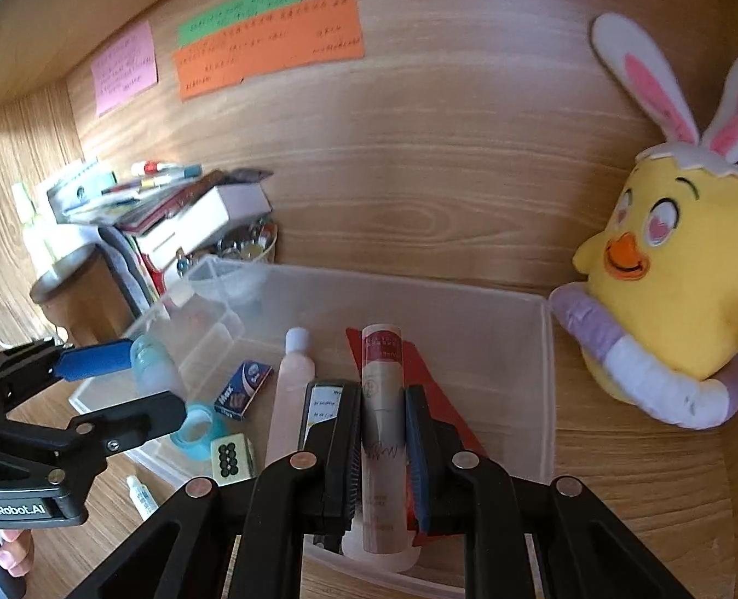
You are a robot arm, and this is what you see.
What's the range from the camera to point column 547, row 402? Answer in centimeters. Around 12.6 centimeters.
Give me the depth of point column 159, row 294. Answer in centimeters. About 30.7 centimeters.
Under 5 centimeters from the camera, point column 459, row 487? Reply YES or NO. NO
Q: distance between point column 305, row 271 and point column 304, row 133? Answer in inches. About 5.7 inches apart.
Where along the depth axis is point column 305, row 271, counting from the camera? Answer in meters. That's 0.224 meters.
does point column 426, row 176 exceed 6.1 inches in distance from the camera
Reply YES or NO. YES
